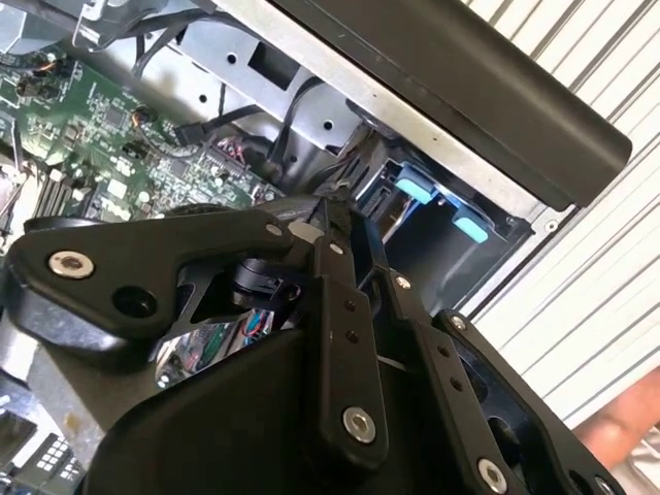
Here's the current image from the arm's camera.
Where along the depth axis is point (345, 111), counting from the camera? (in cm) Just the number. 22.2
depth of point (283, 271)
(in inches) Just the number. 4.1
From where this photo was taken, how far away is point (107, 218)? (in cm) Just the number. 34.2
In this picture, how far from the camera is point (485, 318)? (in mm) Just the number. 381
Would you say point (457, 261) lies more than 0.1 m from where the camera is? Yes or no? yes
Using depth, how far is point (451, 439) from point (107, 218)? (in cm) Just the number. 34.7
